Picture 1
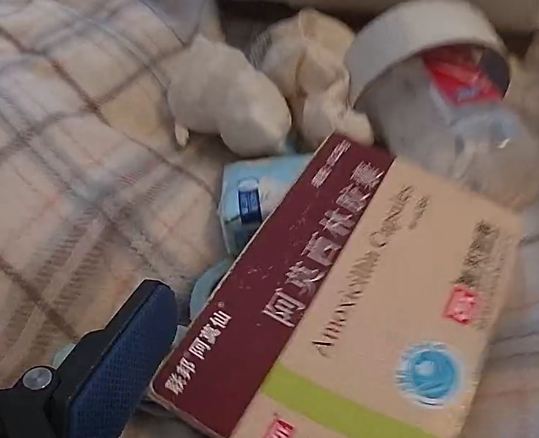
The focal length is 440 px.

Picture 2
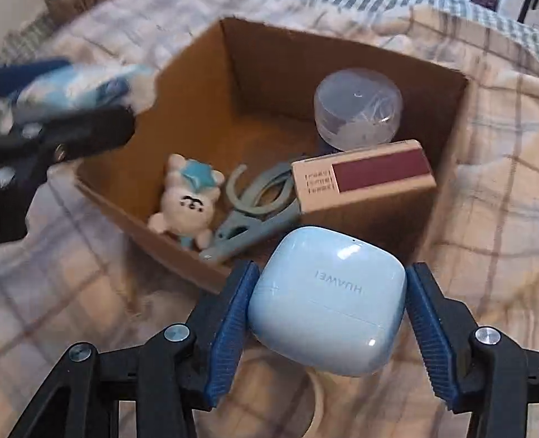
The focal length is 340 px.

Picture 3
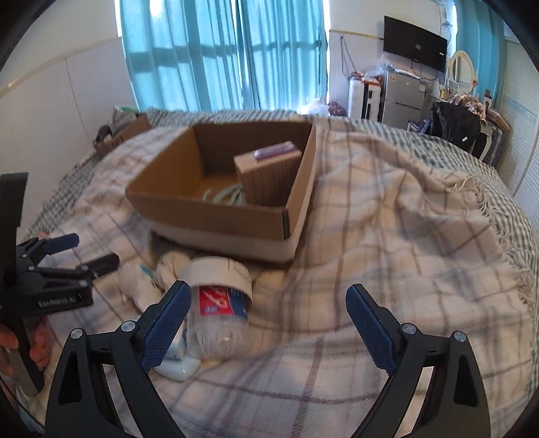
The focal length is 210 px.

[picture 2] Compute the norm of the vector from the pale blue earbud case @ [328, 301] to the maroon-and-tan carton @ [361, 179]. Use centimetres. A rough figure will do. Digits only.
9
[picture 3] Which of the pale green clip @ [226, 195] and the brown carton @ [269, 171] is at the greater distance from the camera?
pale green clip
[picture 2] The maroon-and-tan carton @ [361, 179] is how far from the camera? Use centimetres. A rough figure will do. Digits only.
17
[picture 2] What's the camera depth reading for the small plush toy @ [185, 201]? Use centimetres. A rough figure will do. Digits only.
27
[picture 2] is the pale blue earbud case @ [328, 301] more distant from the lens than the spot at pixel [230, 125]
No
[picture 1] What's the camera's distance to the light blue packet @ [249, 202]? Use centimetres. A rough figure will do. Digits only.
18
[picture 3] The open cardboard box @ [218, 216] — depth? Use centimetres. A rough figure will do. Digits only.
20
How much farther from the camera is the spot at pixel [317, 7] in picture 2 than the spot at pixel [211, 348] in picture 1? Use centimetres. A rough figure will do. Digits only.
29
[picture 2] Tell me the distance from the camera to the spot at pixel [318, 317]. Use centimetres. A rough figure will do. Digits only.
10
